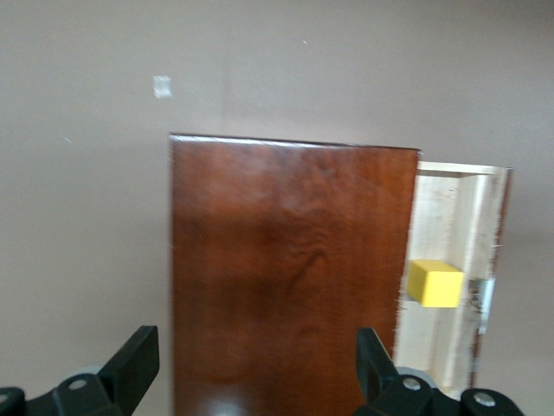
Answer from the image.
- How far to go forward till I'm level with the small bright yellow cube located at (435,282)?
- 25.5 cm from the fingertips.
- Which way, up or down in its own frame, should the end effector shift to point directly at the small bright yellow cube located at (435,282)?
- Move down.
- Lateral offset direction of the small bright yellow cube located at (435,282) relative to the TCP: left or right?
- Right, I think.
